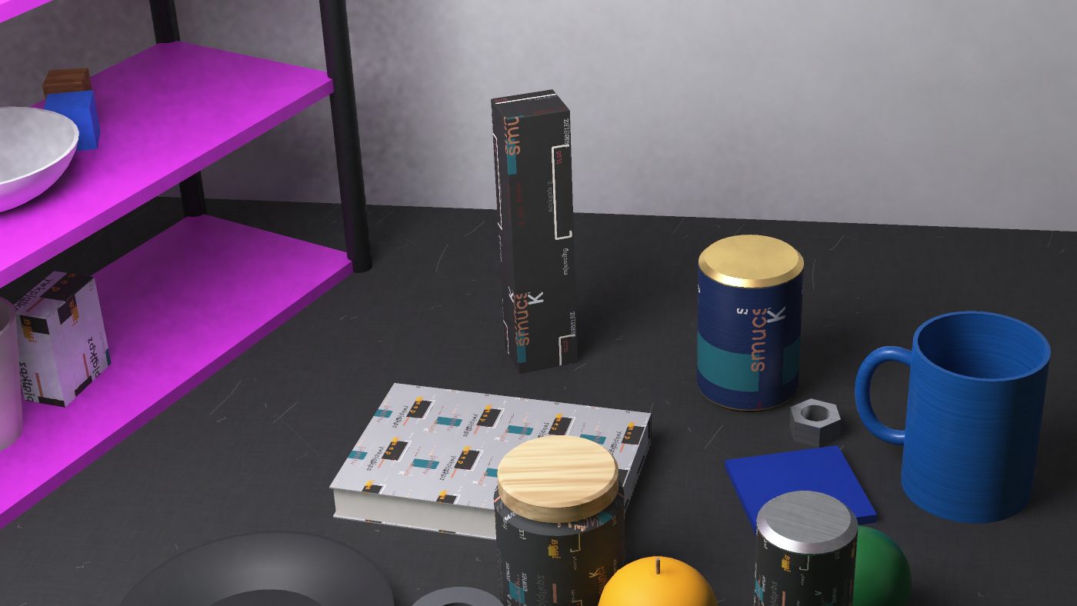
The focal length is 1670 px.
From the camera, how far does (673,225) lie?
146.2cm

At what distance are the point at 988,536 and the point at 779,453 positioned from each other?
152mm

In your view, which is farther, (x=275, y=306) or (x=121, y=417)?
(x=275, y=306)

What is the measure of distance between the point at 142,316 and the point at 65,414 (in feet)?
0.462

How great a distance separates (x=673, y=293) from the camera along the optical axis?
1.360 meters

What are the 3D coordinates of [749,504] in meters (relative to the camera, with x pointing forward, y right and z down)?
(1.103, 0.139, 0.133)

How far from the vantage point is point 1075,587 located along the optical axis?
1.028 m

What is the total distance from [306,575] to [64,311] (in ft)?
0.987

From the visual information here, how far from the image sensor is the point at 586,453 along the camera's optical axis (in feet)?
3.279

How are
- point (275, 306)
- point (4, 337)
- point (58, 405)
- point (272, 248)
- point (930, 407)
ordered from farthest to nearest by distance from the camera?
point (272, 248)
point (275, 306)
point (58, 405)
point (4, 337)
point (930, 407)

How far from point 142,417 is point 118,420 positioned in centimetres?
1.8

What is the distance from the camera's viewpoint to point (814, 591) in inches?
34.42

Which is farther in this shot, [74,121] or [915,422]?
[74,121]

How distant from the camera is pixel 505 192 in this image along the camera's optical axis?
1201 mm

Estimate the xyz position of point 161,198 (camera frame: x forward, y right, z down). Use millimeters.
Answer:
(1547, -349, -96)

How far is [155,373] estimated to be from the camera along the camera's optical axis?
49.74 inches

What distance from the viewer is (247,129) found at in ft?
4.091
